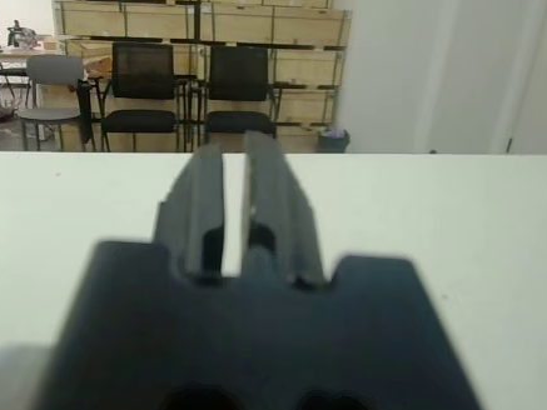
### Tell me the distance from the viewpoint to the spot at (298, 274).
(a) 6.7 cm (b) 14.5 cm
(a)

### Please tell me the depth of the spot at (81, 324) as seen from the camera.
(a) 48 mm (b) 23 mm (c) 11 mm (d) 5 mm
(a)

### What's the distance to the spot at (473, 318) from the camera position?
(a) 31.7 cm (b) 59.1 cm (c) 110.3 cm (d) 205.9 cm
(a)

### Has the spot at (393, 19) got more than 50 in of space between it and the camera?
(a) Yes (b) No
(a)

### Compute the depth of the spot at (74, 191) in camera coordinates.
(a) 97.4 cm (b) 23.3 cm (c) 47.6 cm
(c)

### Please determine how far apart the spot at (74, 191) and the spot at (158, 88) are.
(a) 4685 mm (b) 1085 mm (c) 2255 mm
(c)

